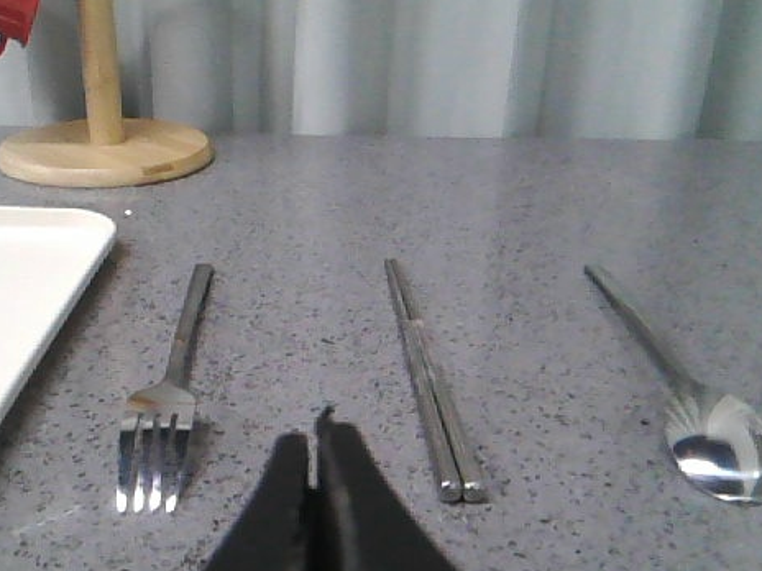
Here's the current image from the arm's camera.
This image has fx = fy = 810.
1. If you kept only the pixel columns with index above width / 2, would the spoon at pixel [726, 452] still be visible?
yes
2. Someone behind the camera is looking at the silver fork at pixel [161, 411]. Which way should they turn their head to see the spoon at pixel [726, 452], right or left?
right
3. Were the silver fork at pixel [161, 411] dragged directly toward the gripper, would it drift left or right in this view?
right
